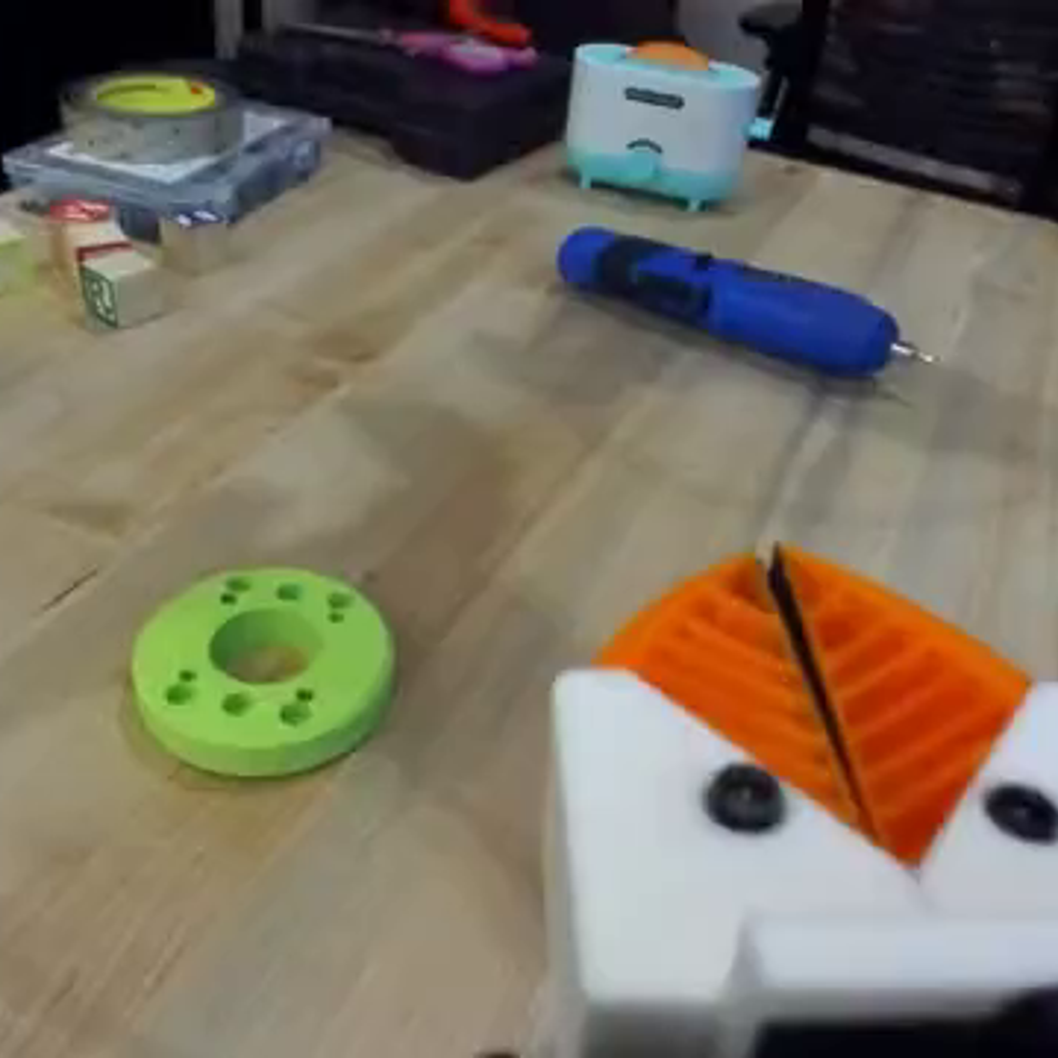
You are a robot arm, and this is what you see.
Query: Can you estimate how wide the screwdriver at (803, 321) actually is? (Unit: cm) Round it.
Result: ~4 centimetres
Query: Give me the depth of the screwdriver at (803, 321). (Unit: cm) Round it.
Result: ~59 centimetres
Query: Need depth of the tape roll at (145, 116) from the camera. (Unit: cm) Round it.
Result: ~67 centimetres
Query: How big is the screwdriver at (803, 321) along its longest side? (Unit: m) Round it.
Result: ~0.23 metres
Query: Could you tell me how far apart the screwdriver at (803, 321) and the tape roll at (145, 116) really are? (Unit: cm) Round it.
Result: ~42 centimetres
